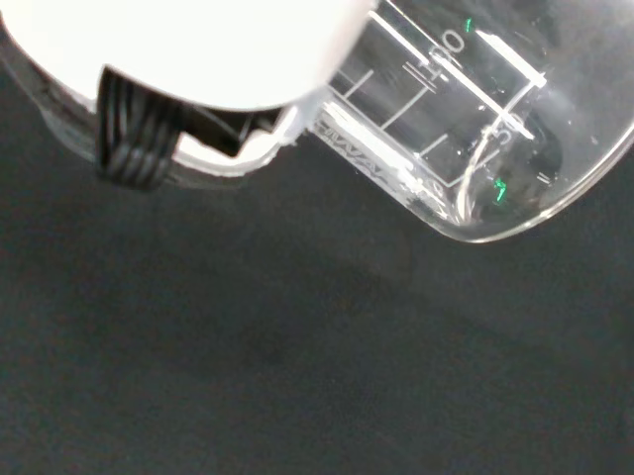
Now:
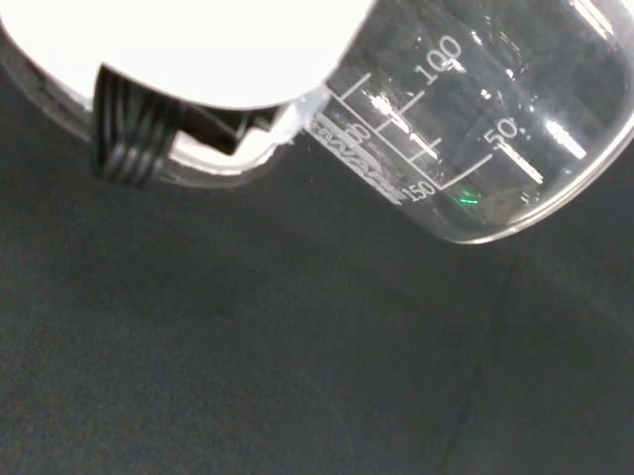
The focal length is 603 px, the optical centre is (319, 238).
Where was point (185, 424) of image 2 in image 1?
out of view
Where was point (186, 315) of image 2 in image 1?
[230, 366]
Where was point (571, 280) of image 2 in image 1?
out of view
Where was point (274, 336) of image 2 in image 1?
[340, 388]
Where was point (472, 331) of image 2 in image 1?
[603, 371]
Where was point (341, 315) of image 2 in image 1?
[421, 358]
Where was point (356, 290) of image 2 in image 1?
[436, 327]
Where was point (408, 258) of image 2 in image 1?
[499, 286]
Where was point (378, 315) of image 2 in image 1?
[471, 356]
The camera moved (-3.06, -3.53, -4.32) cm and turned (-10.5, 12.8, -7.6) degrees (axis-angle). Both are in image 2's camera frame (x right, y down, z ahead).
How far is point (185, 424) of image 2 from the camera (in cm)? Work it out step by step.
Same point in image 1: out of view, so can't triangulate
Depth by eye ≈ 26.9 cm
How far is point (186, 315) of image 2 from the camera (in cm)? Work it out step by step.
Same point in image 1: (230, 366)
Lens distortion: small
With the camera's turn undone = (230, 366) rotated by (10.5, -12.8, 7.6) degrees = (79, 235)
Disparity in x = 79 − 186 = -107 px
Pixels from centre = 79 − 319 = -240 px
Depth = (focal length × move right − pixels from centre × move ahead) / disparity = (603 × (-3.06) − (-240) × (-4.32)) / (-107) = (-1845.18 − 1036.8) / (-107) = -2881.98 / (-107) = 26.9 cm
